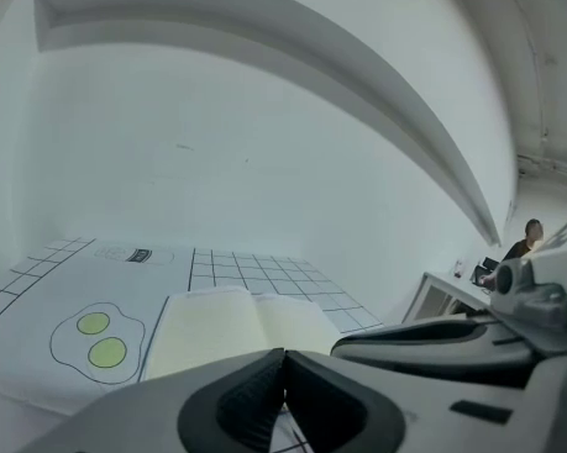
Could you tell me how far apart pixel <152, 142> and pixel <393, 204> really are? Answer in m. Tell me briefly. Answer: Around 0.966 meters.
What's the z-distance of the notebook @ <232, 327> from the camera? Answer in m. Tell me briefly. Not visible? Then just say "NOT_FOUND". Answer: 0.242 meters.
